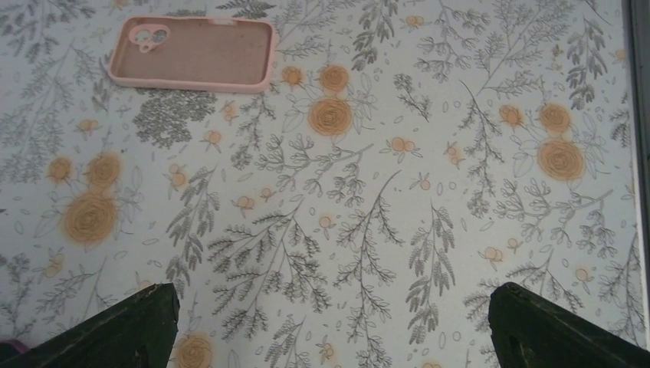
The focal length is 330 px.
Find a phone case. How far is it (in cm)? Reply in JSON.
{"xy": [188, 53], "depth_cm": 31.9}
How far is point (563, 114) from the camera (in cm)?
29.7
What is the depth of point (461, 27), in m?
0.328
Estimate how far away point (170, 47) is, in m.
0.322
